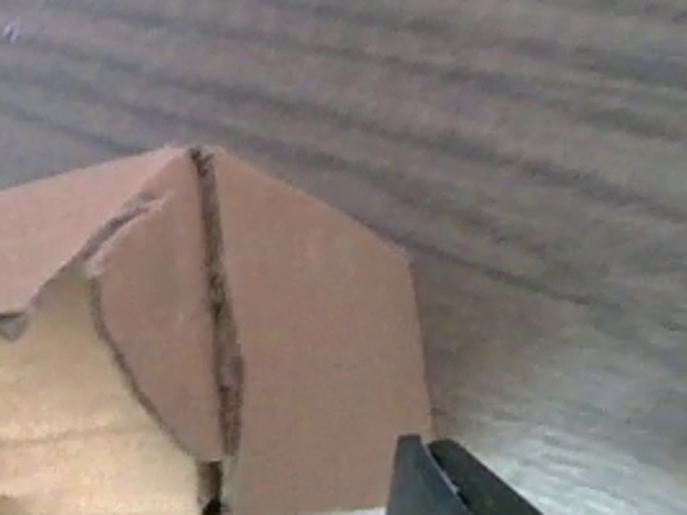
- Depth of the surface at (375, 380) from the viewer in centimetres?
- Looks like 18.3 cm.
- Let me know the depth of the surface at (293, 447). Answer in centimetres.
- 14.5 cm.
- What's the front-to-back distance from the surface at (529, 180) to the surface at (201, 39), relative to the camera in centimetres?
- Looks like 3.4 cm.
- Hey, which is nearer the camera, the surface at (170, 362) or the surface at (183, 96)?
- The surface at (170, 362) is nearer.
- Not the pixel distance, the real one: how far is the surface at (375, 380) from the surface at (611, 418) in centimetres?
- Roughly 4.8 cm.
